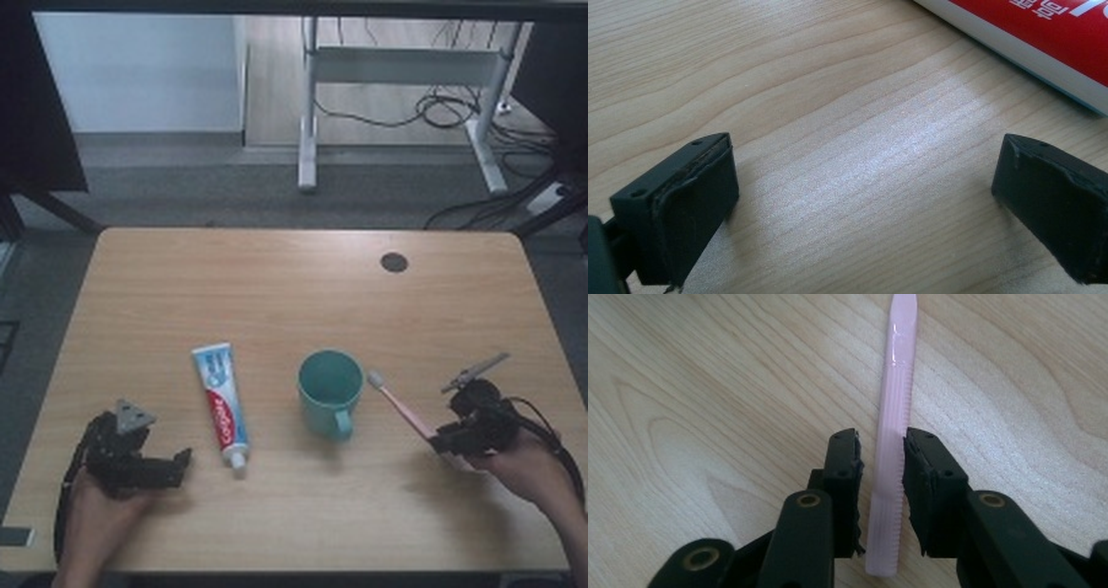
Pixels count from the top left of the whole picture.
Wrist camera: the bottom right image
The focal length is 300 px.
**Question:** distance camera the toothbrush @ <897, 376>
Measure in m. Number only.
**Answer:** 0.128

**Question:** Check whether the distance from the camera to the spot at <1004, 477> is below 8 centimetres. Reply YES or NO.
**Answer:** NO

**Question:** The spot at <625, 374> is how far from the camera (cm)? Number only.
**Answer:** 15.0

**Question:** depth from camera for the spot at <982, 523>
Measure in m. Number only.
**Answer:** 0.062

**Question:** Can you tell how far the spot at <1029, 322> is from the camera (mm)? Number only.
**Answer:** 122

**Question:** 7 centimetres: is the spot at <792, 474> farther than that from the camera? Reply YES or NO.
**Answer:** YES

